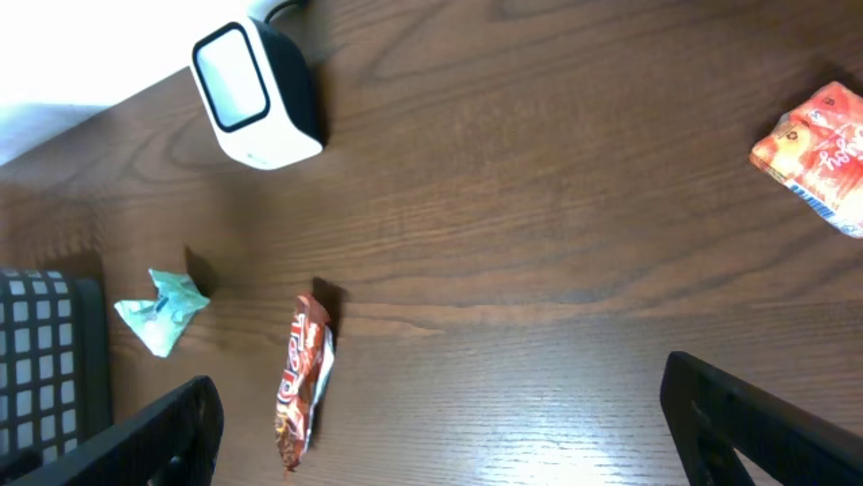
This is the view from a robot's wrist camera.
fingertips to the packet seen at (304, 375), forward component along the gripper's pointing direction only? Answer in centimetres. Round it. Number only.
24
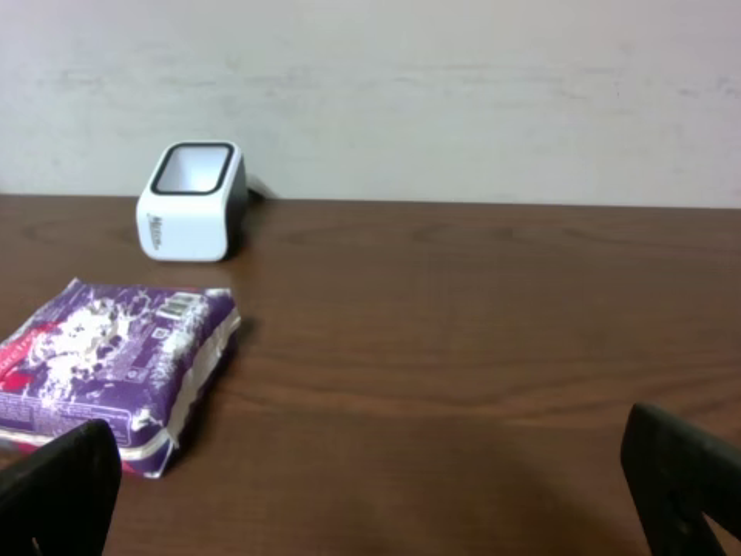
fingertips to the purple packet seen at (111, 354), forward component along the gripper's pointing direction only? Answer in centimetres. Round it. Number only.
17
